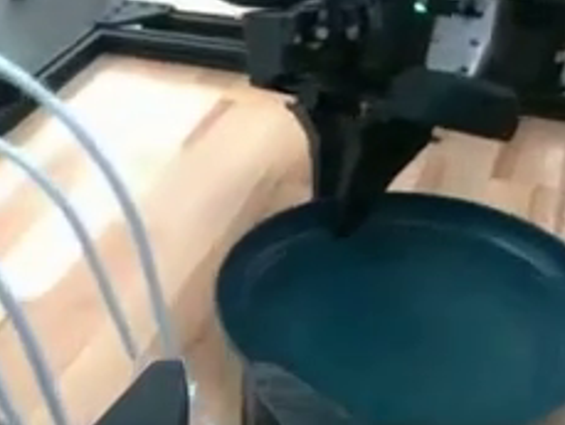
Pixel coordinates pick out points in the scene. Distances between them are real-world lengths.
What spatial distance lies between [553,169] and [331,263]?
0.20 metres

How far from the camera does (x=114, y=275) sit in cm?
48.0

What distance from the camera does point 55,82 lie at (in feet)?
2.22

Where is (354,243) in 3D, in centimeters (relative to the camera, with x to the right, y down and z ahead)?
(4.1, 1.9, 49.8)

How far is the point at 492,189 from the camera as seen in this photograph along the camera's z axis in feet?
1.86

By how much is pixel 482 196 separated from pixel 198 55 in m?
0.29

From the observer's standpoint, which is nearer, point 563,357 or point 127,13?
point 563,357

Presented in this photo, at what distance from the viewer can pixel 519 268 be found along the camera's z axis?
18.99 inches

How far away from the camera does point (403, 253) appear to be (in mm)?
493

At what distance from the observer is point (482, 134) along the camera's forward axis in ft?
1.41

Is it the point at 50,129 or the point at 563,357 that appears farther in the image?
the point at 50,129

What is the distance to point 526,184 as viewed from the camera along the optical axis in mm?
571

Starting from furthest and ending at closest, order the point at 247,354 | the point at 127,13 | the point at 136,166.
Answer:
the point at 127,13 > the point at 136,166 > the point at 247,354

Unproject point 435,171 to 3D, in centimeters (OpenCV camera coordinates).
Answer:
(10.2, -2.7, 58.3)

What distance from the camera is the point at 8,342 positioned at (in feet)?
1.41

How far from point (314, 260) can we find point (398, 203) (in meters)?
0.07

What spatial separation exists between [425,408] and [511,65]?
0.32 m

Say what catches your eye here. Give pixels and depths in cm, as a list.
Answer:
- green plate (418,307): 45.8 cm
